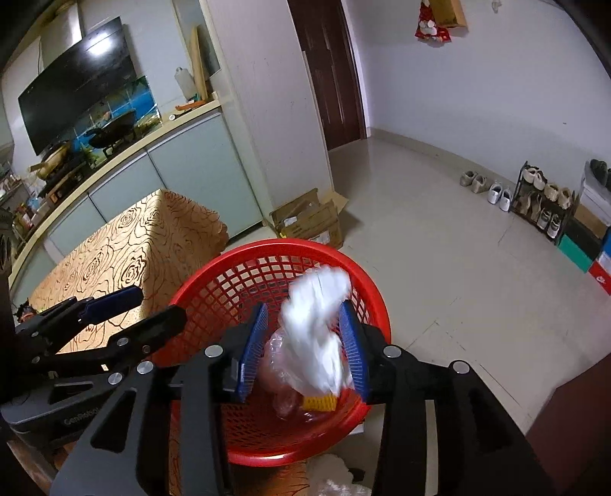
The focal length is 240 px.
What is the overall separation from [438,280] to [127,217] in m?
1.100

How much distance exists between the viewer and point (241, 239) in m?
1.354

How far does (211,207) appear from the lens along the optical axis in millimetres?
1136

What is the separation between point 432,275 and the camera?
916 millimetres

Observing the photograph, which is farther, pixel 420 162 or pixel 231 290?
pixel 420 162

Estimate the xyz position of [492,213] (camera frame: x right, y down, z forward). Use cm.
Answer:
(112.2, -22.3, 105.0)

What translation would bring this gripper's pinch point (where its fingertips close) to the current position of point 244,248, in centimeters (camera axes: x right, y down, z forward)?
(-6.3, -3.9, 11.3)

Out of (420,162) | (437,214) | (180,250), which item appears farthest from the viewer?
(420,162)

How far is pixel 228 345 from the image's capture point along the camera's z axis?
8.2 centimetres

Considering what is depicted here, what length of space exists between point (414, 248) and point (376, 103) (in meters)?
1.551

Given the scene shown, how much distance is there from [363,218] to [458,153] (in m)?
1.025

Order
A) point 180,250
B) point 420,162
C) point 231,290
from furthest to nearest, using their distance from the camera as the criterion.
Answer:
point 420,162 > point 180,250 > point 231,290

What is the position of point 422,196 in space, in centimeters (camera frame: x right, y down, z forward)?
(72.5, -33.0, 128.7)

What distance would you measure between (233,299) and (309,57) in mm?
1977

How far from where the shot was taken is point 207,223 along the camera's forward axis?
0.587 meters

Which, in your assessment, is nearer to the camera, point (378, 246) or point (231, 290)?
point (231, 290)

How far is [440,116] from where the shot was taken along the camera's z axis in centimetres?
132.7

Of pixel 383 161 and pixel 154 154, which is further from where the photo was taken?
pixel 383 161

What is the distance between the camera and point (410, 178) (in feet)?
4.727

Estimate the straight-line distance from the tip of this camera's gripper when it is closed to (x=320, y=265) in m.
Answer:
0.099

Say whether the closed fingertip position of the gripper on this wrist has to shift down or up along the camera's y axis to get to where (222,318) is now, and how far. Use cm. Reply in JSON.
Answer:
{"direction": "down", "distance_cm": 4.3}

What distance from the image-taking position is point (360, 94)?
5.895 ft

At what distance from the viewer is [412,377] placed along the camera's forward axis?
0.207 ft

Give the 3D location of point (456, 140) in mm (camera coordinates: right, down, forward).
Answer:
(1140, -824, 1346)

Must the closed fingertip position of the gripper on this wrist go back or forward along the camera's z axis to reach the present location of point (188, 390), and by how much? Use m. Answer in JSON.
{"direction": "back", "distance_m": 0.074}

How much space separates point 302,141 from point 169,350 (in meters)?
0.919

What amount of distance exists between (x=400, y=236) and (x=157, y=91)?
1698 millimetres
